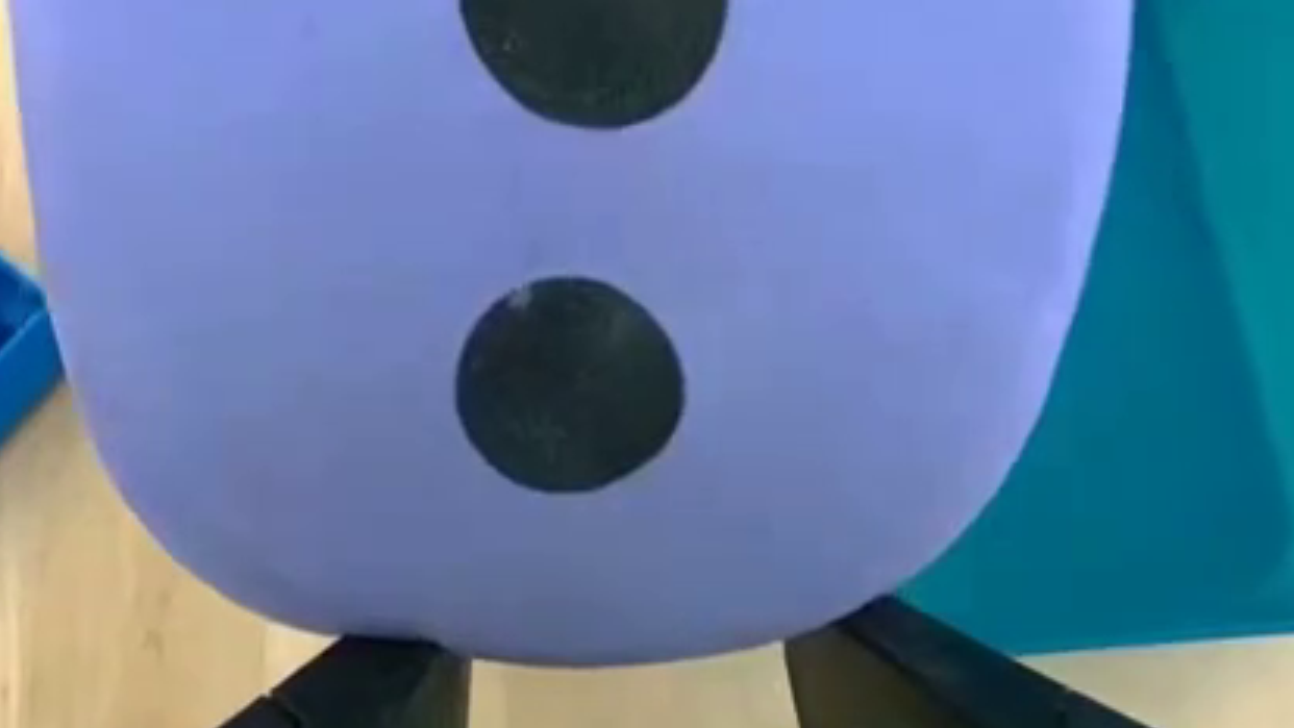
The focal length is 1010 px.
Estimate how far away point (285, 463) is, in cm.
7.7
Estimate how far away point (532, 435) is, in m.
0.076
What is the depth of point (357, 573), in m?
0.080
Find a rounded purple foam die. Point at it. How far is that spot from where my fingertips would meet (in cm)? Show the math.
Where the fingertips would meet: pixel (624, 602), depth ≈ 10.9 cm
Rounded purple foam die: pixel (573, 164), depth ≈ 6.9 cm
Ahead = object depth - fingertip depth = 6.9 - 10.9 = -4.0 cm
Right of the fingertips ≈ -0.7 cm
Down from the fingertips ≈ -3.7 cm
Straight-line distance = √(ahead² + right² + down²) = √((-4.0)² + (-0.7)² + (-3.7)²) = 5.5 cm
